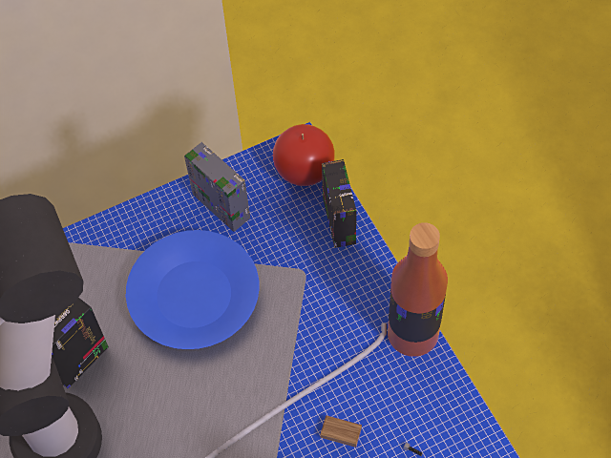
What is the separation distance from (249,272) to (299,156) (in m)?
0.154

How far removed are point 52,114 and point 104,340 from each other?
0.550 metres

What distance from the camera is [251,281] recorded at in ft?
4.472

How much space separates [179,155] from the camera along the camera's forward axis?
1998 mm

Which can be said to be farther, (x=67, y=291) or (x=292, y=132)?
(x=292, y=132)

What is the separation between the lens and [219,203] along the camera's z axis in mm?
1389

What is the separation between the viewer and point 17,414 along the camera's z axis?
109.8cm

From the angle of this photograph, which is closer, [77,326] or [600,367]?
[77,326]

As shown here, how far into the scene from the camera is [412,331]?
50.01 inches

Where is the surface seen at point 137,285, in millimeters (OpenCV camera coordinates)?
(-200, 68, 1367)

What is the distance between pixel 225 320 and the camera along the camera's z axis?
4.423 ft

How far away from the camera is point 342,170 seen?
136.3cm

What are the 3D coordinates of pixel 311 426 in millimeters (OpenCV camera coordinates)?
(7, 223, 1290)

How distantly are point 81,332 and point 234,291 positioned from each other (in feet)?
0.644

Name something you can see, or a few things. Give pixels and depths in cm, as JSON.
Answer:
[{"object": "bottle", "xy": [417, 294], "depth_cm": 120.1}]

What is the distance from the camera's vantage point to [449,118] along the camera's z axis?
2.233 meters

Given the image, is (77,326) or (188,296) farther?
(188,296)

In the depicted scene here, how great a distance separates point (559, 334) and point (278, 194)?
764 mm
